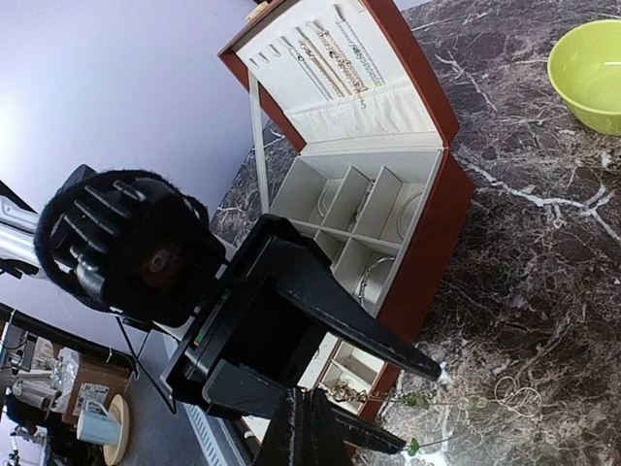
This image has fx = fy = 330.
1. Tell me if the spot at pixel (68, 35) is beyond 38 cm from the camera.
yes
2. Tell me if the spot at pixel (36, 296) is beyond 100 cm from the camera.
no
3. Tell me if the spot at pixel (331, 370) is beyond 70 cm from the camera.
no
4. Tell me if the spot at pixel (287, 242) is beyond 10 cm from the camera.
yes
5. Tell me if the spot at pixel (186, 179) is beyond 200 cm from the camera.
no
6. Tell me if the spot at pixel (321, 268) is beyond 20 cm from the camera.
no
